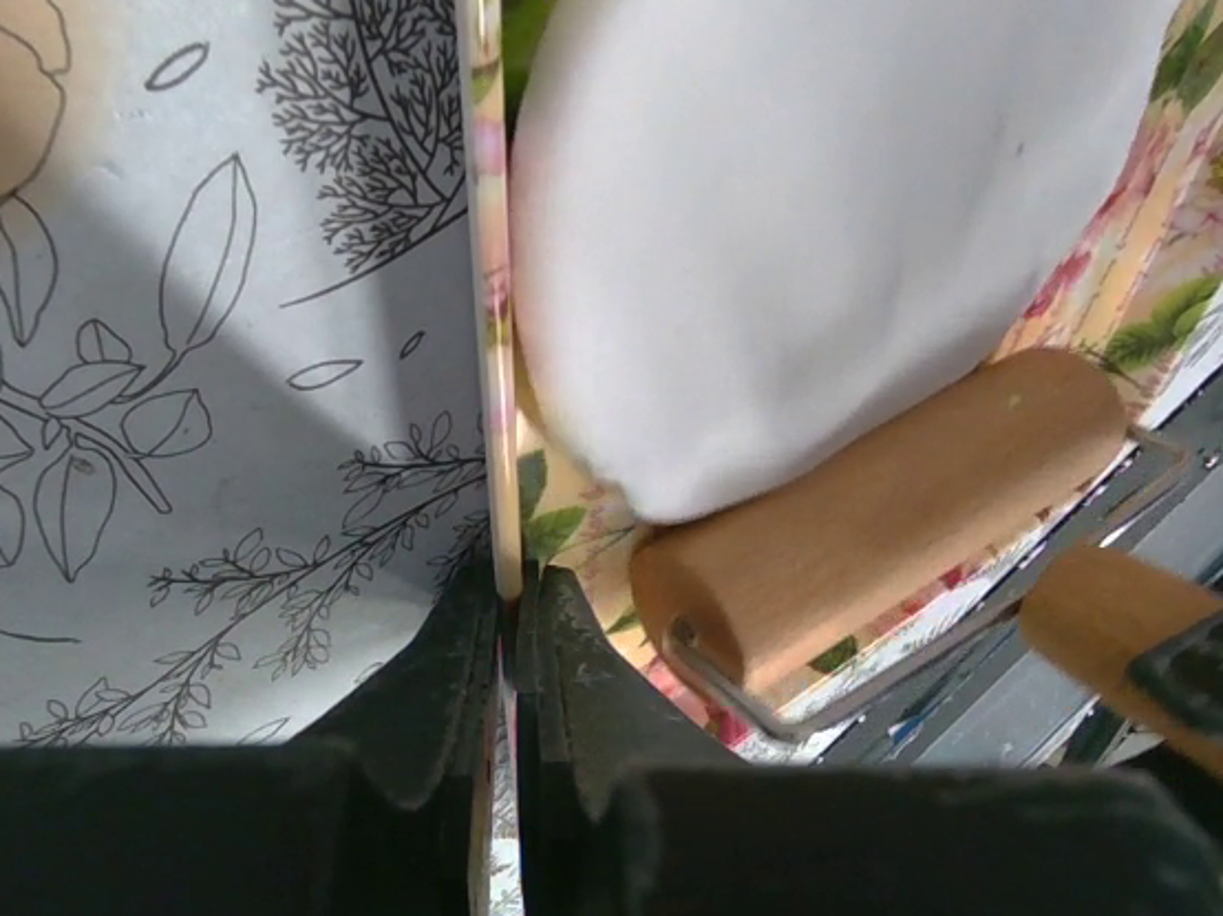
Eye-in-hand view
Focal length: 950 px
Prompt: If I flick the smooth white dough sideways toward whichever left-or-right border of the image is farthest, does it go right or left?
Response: left

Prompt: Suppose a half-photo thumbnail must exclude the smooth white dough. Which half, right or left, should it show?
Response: left

